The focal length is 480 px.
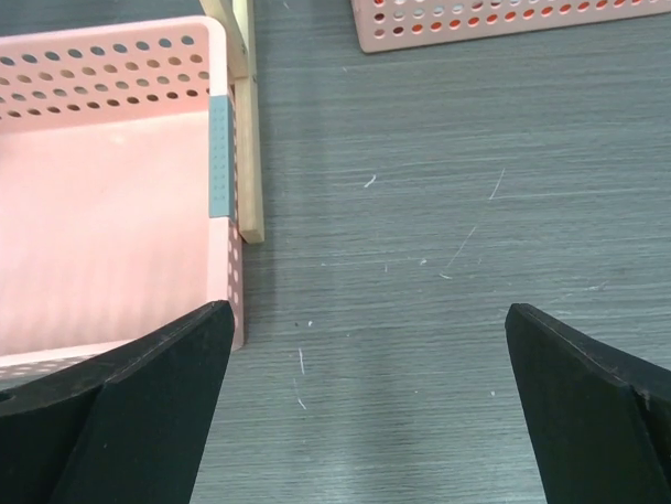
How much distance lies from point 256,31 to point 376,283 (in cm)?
24.8

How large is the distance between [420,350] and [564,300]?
102 mm

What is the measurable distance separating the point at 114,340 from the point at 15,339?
0.221 feet

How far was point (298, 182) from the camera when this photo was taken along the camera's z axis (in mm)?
357

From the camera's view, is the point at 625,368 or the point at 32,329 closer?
the point at 625,368

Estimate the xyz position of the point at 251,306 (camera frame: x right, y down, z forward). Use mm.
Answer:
(-56, 37, 327)

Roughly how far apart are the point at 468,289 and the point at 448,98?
156 millimetres

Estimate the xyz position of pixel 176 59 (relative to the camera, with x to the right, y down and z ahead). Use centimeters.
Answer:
(-10.8, -13.2, 33.6)

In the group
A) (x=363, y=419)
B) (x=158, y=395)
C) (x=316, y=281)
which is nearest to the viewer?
(x=158, y=395)

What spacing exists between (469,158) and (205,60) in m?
0.200

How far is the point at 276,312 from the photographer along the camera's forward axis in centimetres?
32.3

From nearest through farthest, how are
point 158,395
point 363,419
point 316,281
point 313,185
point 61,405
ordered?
point 61,405, point 158,395, point 363,419, point 316,281, point 313,185

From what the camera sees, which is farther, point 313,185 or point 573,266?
point 313,185

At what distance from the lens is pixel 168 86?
1.173 feet

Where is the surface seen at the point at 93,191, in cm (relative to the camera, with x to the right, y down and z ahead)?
(-17.9, -4.5, 36.8)

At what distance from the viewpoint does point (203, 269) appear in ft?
1.105

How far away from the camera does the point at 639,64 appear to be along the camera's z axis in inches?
14.38

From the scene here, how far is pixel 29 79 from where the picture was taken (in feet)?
1.132

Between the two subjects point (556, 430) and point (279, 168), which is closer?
point (556, 430)

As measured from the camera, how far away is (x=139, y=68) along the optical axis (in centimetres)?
34.2

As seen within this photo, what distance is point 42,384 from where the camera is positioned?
0.089 metres

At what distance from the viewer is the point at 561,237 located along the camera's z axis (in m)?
0.321

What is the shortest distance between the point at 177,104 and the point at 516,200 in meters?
0.264
